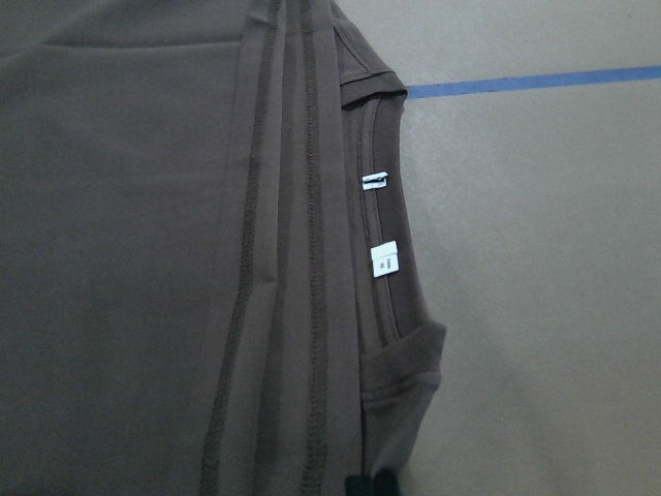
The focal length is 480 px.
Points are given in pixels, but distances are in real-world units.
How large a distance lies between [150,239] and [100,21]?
0.600ft

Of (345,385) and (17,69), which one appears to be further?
(17,69)

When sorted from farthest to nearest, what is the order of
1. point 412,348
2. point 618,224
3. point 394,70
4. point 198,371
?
point 394,70 → point 618,224 → point 198,371 → point 412,348

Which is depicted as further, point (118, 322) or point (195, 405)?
point (118, 322)

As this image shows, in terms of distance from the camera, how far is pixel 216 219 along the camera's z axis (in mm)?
254

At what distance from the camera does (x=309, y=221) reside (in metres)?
0.248

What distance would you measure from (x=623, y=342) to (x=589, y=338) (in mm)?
15

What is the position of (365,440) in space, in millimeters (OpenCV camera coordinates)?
(14, 80, 196)

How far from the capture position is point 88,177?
270mm

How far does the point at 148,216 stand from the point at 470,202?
0.174 meters

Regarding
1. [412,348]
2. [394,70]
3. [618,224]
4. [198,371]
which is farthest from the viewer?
[394,70]

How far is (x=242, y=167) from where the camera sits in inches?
10.57

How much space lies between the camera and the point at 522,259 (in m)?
0.242

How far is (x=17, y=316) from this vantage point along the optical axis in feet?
0.766

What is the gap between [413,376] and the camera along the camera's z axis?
193mm

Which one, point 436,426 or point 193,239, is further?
point 193,239

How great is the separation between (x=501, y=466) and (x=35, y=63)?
35.8cm

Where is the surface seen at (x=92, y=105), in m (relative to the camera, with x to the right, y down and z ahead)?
(-0.148, -0.087, 0.295)

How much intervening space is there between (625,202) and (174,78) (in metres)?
0.274

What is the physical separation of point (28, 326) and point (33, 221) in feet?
0.197

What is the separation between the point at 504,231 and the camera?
0.249 meters

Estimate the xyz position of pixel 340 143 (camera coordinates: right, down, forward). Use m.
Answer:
(0.005, -0.058, 0.269)

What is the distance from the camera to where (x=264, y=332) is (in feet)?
0.729
